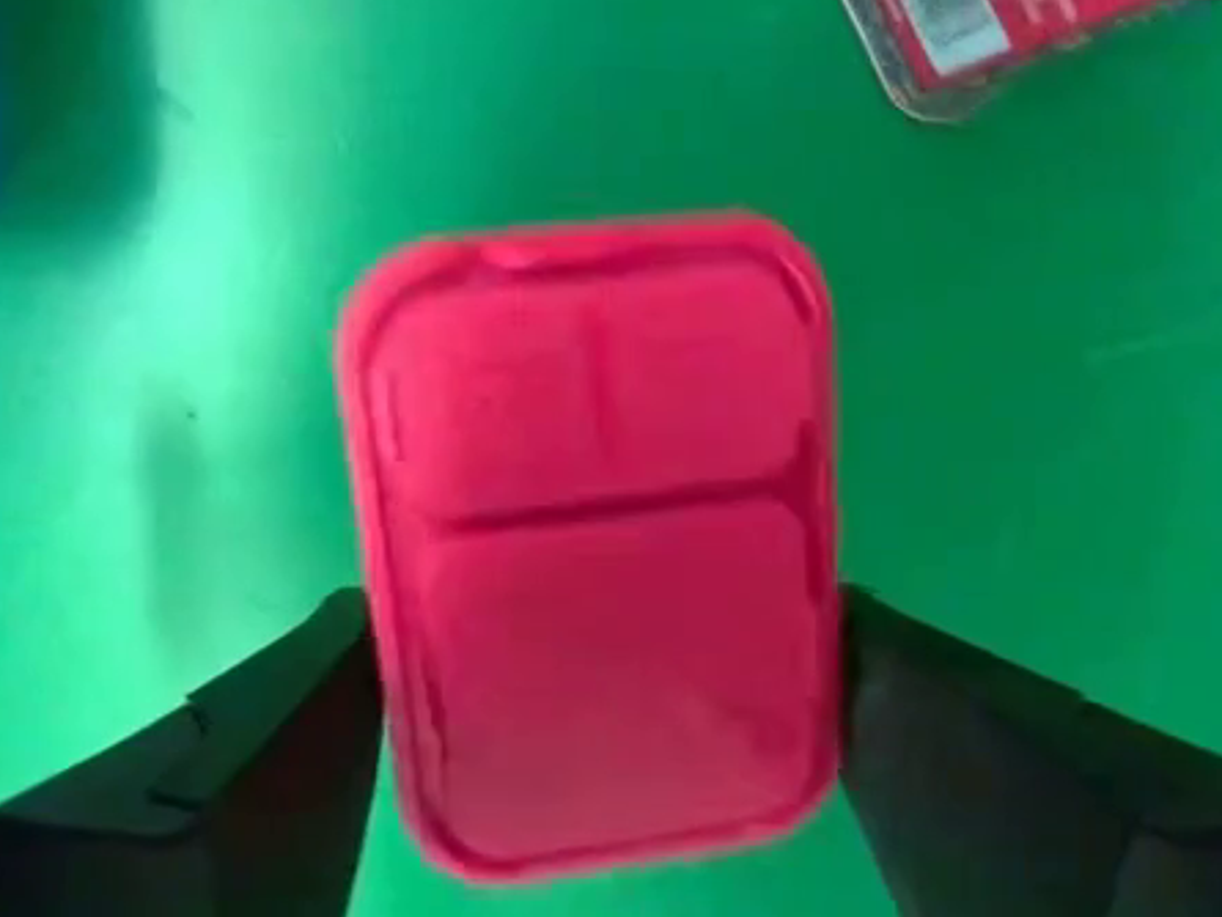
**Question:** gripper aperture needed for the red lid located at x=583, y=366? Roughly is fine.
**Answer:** 5 centimeters.

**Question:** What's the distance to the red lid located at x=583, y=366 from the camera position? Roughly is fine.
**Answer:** 8 centimeters.

